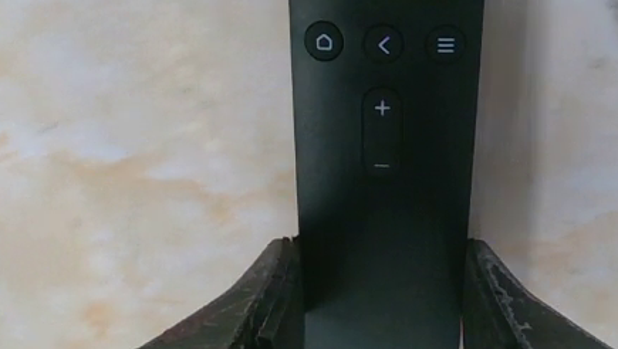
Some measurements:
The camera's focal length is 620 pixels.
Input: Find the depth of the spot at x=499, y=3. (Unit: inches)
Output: 4.9
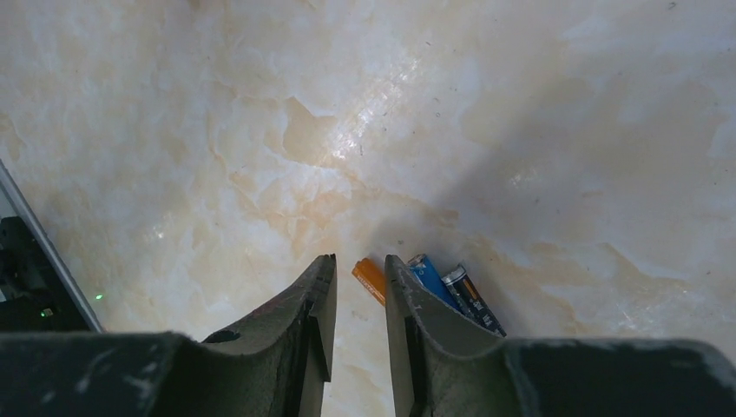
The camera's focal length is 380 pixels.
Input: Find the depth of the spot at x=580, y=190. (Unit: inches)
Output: 5.3
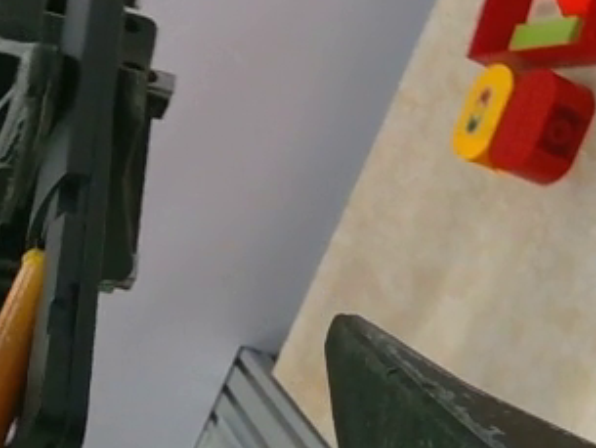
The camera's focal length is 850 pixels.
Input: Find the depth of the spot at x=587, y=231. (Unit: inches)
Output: 19.9
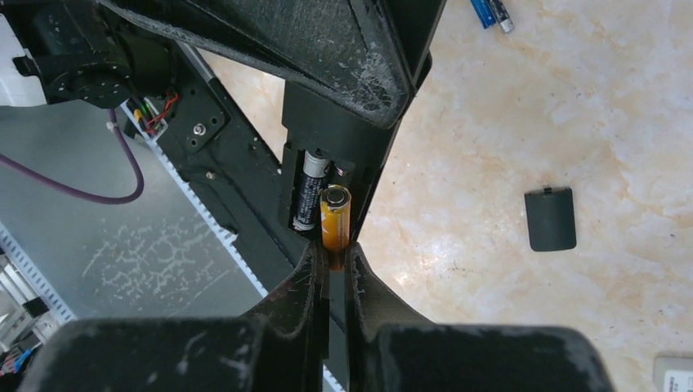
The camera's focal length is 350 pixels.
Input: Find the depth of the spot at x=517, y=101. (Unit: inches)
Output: 12.1
